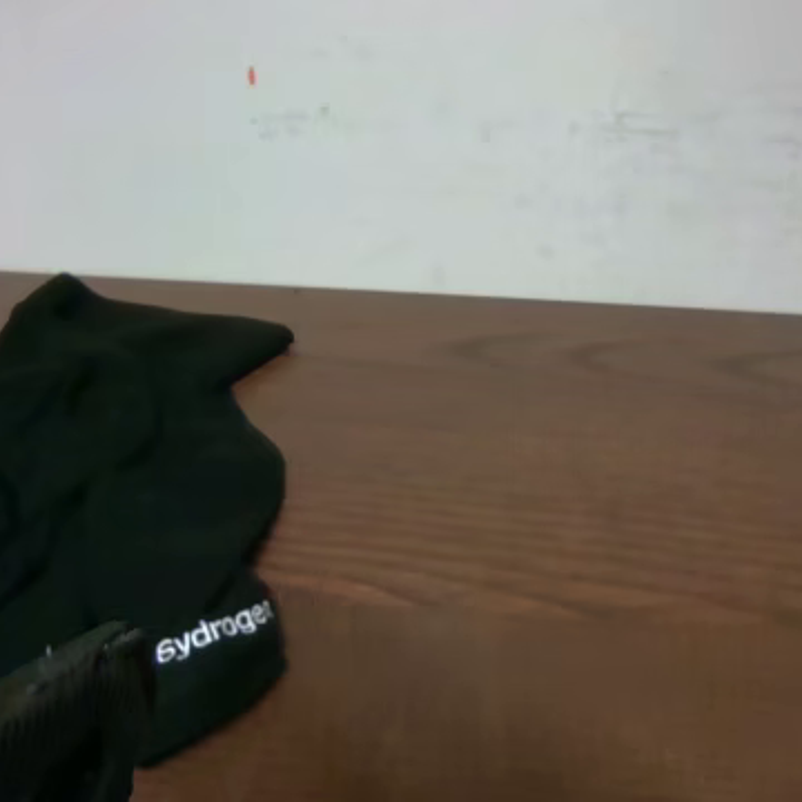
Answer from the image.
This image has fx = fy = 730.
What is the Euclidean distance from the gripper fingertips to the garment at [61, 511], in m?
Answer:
0.309 m.
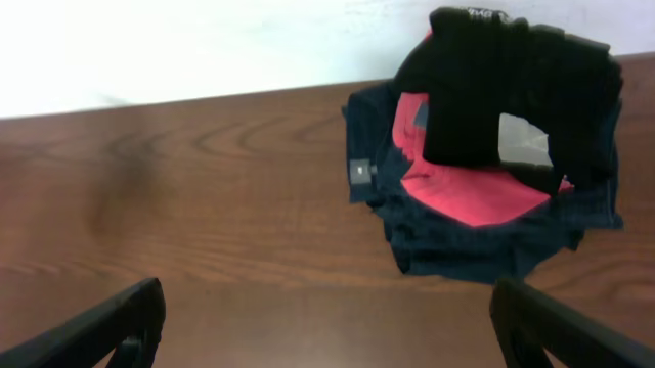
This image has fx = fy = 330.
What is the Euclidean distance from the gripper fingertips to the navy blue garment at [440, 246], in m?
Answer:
0.358 m.
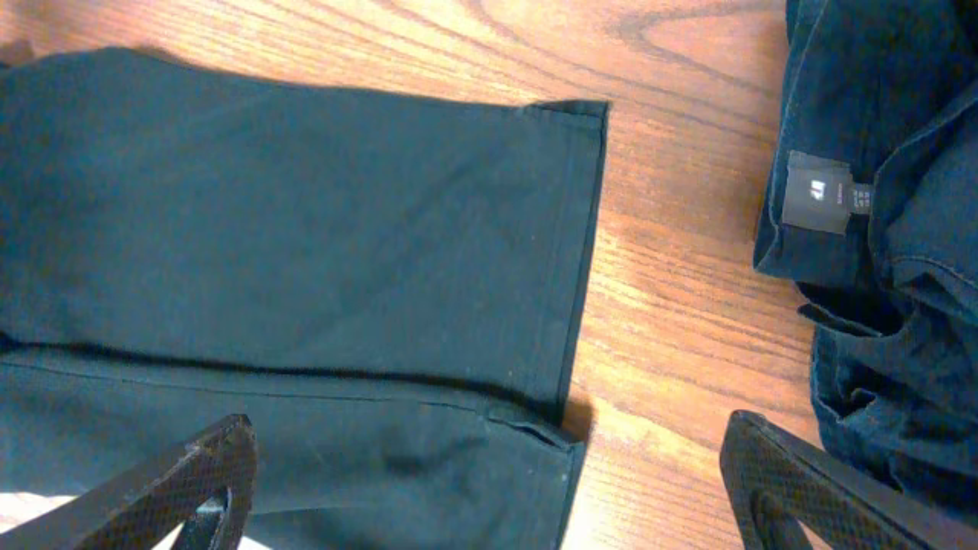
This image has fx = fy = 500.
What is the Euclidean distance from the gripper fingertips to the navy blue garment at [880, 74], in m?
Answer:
0.282 m.
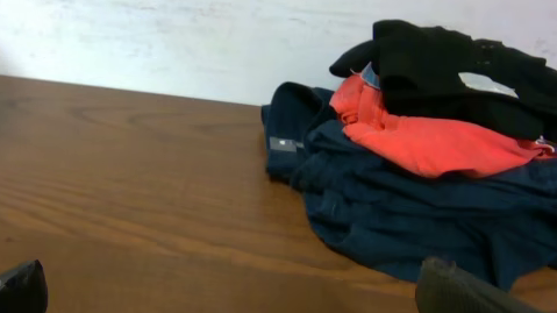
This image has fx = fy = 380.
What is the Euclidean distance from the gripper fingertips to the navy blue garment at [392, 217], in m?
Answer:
0.291 m.
